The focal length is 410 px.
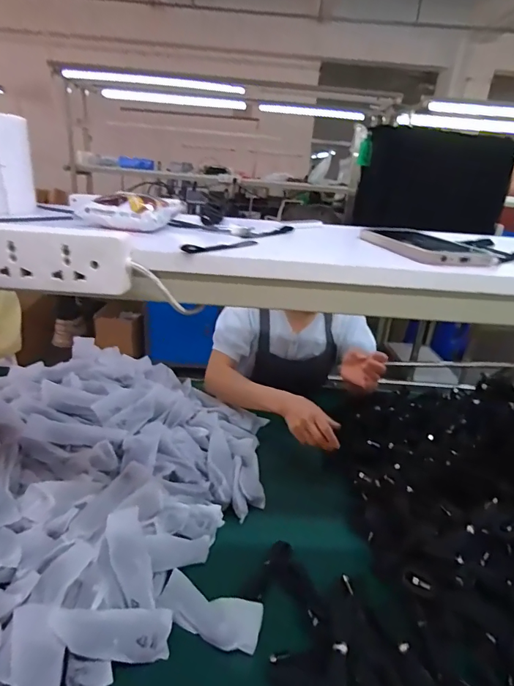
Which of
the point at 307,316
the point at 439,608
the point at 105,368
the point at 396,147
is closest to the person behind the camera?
the point at 439,608

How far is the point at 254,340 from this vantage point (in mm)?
1030

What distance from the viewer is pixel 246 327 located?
3.356 ft

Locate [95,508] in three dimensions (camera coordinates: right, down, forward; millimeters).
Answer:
(-233, 239, 592)

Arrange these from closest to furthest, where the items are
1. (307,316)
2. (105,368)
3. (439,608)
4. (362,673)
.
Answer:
(362,673)
(439,608)
(105,368)
(307,316)

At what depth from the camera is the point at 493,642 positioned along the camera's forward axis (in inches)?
20.19

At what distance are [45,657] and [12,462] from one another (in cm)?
28.7

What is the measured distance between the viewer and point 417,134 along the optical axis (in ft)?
5.455

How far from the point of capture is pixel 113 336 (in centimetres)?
258.5

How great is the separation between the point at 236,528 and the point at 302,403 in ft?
0.862

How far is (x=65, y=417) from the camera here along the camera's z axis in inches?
29.44

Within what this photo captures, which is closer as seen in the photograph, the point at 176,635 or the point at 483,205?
the point at 176,635

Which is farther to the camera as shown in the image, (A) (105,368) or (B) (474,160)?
(B) (474,160)

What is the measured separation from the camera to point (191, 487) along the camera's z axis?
0.692 metres

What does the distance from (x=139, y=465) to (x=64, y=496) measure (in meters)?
0.126

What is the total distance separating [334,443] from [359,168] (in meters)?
1.455

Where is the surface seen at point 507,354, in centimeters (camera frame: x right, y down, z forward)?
(155.3, 7.0, 254.4)

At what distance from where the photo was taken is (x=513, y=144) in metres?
1.674

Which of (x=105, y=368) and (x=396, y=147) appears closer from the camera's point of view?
(x=105, y=368)

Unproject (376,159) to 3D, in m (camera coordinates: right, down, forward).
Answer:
(0.512, -0.785, 1.753)

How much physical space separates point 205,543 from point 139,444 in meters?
0.200

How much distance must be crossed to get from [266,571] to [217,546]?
0.306ft

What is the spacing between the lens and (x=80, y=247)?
342 millimetres
